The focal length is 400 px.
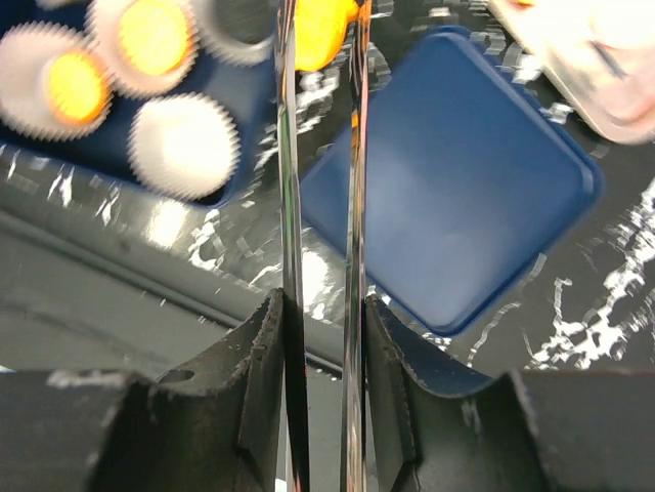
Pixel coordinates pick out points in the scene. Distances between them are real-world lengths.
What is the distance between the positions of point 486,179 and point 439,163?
41 millimetres

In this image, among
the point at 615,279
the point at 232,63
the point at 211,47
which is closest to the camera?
the point at 211,47

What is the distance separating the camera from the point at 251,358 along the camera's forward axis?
8.6cm

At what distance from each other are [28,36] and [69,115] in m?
0.053

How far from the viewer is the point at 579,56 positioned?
0.301m

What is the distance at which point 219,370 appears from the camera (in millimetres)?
79

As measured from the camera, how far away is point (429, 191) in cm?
32.3

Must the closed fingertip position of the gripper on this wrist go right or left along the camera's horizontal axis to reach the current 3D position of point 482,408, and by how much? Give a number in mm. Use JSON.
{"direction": "right", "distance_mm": 16}

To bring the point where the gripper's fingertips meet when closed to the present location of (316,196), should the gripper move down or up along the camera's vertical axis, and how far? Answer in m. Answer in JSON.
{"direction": "up", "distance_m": 0.063}

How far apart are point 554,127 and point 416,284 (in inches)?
6.50

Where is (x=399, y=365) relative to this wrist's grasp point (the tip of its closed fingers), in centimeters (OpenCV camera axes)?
(1.6, 0.4, -6.8)

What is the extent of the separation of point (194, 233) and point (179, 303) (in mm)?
64

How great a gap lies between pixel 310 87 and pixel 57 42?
18.3 centimetres

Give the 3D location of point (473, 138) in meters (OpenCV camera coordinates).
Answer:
(0.112, -0.088, 0.315)

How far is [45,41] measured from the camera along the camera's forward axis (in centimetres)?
27.9

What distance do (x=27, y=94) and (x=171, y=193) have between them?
0.127 metres

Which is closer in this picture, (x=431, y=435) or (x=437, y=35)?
(x=431, y=435)

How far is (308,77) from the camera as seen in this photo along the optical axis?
11.95 inches

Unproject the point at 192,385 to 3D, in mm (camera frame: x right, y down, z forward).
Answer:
(-23, 23, 66)

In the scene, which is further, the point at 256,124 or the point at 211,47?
the point at 256,124

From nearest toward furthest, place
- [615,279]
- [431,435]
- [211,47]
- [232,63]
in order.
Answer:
[431,435] → [211,47] → [232,63] → [615,279]

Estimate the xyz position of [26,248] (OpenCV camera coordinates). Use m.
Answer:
(-0.254, -0.002, 0.330)

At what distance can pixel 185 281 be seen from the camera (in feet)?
1.124

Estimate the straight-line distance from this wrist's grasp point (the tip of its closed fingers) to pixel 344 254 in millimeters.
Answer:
186

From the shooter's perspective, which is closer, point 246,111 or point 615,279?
point 246,111

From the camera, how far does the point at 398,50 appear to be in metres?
0.300

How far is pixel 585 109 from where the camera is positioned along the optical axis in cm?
30.1
